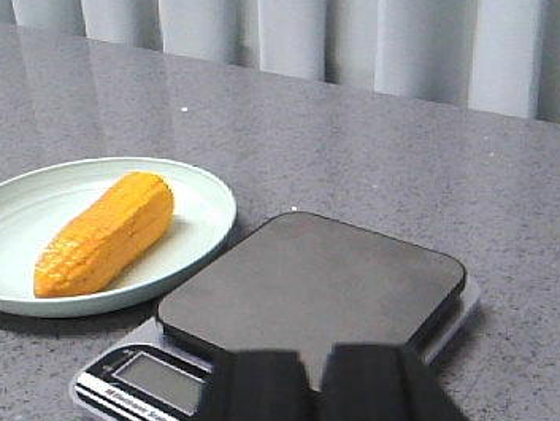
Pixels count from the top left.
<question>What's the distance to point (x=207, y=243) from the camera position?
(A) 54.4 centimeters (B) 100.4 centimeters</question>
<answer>A</answer>
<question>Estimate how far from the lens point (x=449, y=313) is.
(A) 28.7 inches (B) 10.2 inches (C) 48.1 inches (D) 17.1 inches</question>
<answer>D</answer>
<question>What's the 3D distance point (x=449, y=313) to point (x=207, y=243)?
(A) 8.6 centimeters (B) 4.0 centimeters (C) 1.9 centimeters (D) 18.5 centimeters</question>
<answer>D</answer>
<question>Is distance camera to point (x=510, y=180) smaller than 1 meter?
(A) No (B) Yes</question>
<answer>B</answer>
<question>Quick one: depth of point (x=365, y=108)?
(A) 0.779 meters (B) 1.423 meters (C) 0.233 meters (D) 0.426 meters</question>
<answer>A</answer>
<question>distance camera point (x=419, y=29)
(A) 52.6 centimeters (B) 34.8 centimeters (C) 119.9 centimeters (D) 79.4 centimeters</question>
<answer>D</answer>
